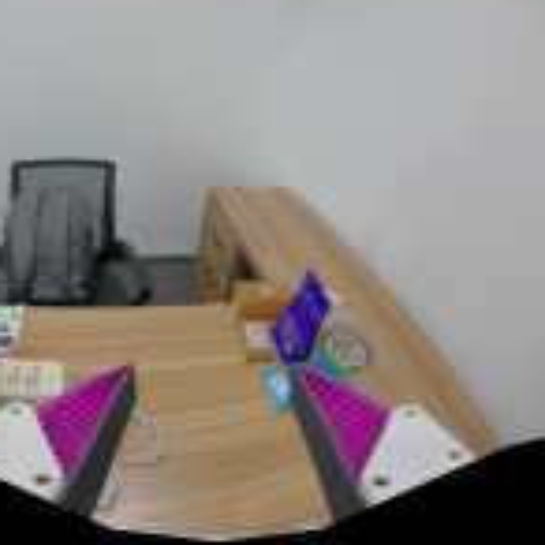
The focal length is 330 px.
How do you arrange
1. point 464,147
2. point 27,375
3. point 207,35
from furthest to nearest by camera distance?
point 207,35 > point 464,147 > point 27,375

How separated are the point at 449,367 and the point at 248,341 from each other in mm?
660

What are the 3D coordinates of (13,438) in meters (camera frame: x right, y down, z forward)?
(-0.074, 0.054, 0.065)

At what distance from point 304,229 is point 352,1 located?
3.556ft

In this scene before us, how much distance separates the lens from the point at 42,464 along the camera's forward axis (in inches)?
2.36

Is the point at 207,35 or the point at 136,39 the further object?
the point at 207,35

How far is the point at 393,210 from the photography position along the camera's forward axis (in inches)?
44.12

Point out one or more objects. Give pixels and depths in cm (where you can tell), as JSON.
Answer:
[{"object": "purple box", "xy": [304, 315], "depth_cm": 70.2}, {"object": "wooden cabinet", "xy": [278, 233], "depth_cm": 122.4}, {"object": "pale coiled cable", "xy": [139, 442]}, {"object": "black office chair", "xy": [102, 203], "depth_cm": 104.9}, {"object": "wooden desk", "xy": [210, 472], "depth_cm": 47.5}]

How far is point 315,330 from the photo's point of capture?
66.6 cm

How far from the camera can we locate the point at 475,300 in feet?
2.806

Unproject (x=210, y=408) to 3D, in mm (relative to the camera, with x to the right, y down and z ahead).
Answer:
(-108, 263, 581)

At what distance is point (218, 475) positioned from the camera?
474 millimetres

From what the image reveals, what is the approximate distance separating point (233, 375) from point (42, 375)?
1.256 ft

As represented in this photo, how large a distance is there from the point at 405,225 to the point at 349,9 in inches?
39.35

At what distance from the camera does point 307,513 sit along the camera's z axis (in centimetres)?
45.3

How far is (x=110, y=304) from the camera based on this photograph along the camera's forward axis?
1063 mm

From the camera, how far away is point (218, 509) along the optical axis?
0.421 meters

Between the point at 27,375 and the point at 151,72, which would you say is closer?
the point at 27,375
